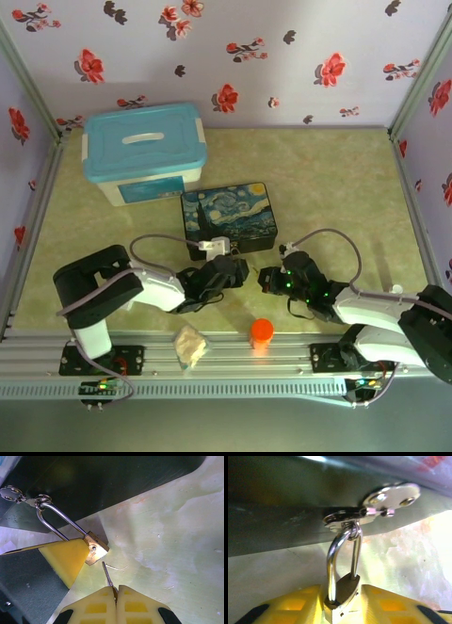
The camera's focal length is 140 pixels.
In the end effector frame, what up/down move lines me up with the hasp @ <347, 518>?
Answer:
up by 5.2 centimeters
